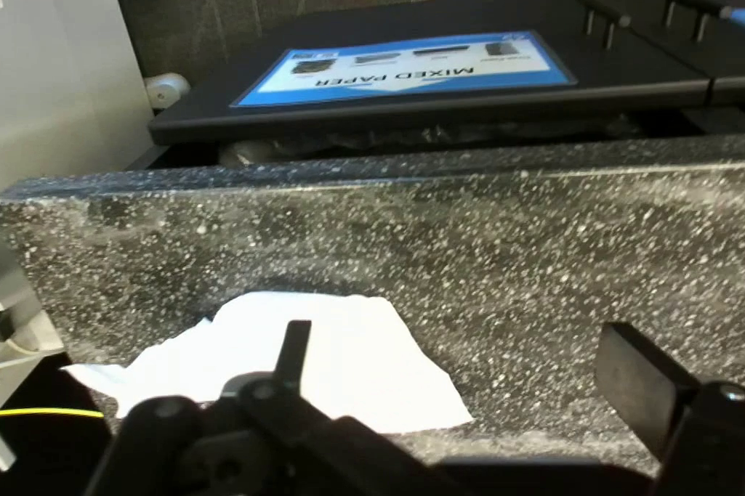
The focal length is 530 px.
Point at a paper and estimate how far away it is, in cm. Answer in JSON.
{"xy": [374, 382], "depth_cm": 32.1}
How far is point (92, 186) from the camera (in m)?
0.312
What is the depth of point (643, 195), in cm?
26.3
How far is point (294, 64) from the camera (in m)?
0.587
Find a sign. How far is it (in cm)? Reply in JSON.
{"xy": [497, 60], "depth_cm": 50.5}
